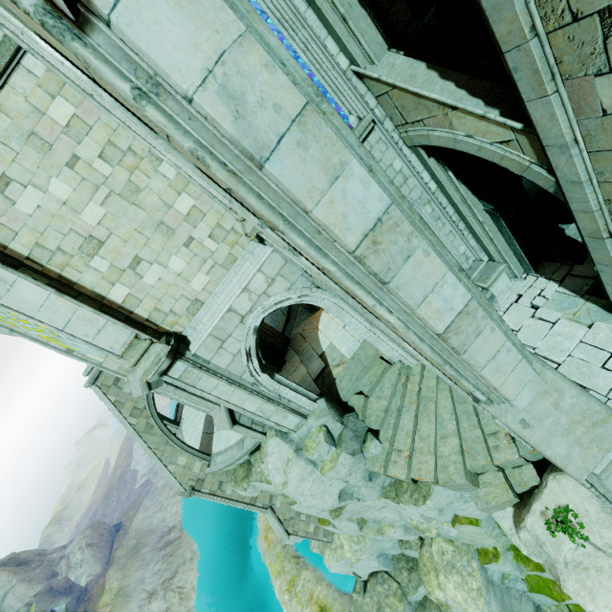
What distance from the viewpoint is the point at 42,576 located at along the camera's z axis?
36.9 meters

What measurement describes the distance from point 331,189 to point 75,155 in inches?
252

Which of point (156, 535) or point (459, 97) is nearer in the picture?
point (459, 97)

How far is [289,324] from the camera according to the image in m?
16.8

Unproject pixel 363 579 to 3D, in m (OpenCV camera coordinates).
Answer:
(3.34, 15.79, 17.64)

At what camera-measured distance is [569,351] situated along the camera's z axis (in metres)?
8.53

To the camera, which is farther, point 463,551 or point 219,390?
point 463,551

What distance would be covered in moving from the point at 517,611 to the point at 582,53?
17.2 metres

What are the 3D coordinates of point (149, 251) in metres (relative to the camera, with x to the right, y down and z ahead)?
(-3.52, -1.22, 6.89)

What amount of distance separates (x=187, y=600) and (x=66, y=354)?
38.8 m

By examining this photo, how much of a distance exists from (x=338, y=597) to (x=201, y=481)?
1588 cm

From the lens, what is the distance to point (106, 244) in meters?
6.55

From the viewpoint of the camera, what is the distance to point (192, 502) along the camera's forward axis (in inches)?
1676

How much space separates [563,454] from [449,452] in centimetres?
554

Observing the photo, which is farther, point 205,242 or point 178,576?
point 178,576

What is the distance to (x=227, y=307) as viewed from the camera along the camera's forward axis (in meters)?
7.52

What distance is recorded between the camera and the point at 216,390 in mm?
7980

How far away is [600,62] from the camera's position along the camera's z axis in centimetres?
388

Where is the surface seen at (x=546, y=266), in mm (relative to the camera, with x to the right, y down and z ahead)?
(8062, -1330, 10258)

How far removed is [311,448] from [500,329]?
751cm

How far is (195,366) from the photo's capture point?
753 cm

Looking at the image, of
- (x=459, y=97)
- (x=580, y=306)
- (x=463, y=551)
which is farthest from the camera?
(x=463, y=551)

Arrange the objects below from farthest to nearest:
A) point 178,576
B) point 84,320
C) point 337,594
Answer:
point 178,576 → point 337,594 → point 84,320
